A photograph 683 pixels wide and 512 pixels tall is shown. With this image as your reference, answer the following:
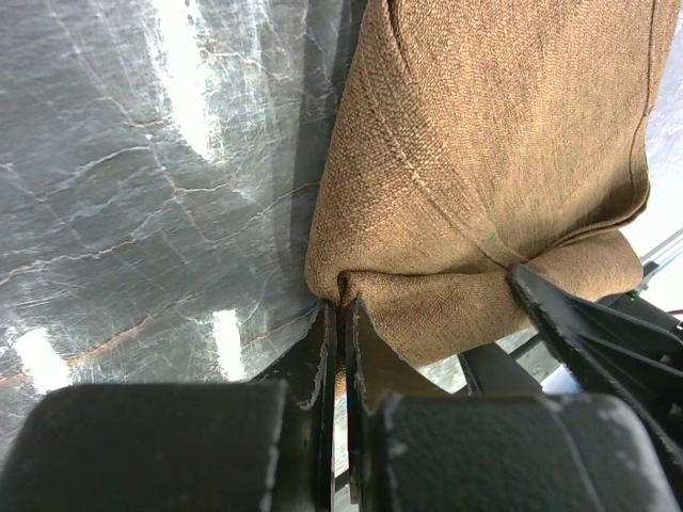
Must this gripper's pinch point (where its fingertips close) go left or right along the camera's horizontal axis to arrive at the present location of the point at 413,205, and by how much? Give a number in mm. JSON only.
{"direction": "right", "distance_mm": 25}

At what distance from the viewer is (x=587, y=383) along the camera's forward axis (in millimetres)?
165

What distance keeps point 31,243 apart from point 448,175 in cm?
12.4

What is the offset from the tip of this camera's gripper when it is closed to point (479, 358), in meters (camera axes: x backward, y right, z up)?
(-0.064, 0.069, -0.033)

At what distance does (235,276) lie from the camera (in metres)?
0.120

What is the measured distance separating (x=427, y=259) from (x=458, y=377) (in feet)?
0.526

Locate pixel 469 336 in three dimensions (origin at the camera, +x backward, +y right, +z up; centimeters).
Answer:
(-18.8, 5.5, -3.6)

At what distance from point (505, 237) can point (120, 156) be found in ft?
0.575

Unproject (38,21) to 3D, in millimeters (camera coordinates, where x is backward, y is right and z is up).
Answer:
(-66, -49, 38)

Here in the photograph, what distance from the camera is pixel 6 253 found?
8.1 cm

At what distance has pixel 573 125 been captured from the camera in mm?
193

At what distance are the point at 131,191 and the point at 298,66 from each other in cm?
4.7

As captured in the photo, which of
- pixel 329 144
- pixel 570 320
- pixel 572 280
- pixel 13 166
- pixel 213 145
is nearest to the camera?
pixel 13 166

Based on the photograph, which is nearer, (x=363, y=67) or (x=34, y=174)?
(x=34, y=174)

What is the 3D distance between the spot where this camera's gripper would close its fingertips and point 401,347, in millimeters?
35

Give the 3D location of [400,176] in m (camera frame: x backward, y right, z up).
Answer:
(-0.135, 0.017, 0.026)

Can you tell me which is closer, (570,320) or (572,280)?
(570,320)

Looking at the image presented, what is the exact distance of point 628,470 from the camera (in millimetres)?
29

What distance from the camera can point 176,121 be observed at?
0.087m

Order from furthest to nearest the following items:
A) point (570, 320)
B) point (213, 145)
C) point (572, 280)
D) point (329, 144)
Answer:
point (572, 280), point (570, 320), point (329, 144), point (213, 145)

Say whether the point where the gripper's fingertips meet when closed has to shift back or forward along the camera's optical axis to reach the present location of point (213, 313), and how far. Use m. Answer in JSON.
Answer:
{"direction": "back", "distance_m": 0.026}

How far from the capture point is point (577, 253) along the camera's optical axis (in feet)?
0.790

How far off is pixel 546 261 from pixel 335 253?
5.64 inches

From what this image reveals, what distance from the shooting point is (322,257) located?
0.436ft

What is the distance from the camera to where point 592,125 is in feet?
0.669

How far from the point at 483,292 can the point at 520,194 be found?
0.165 feet
